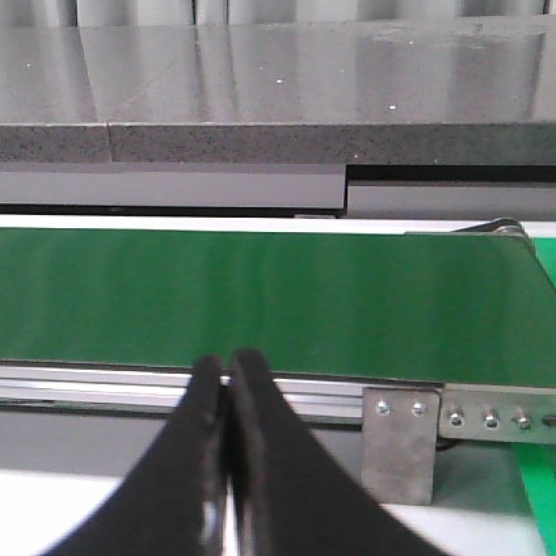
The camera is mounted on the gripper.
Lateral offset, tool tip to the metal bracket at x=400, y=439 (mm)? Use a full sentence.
The lateral shift required before the jaws line up with the metal bracket at x=400, y=439 is 79 mm to the right.
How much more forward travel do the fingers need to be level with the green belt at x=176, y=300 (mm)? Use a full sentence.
Ignoring sideways offset, the green belt at x=176, y=300 is ahead of the fingertips along the approach axis by 226 mm.
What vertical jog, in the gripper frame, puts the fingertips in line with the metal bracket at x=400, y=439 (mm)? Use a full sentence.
For the arm to point straight at the metal bracket at x=400, y=439, its up/down shift in the tool frame is 125 mm down.
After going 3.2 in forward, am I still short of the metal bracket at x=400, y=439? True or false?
True.
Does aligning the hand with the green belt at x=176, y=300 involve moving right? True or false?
False.
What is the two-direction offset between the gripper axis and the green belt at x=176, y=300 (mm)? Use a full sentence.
The in-plane displacement from the gripper axis to the green belt at x=176, y=300 amounts to 29 mm to the left and 95 mm down.
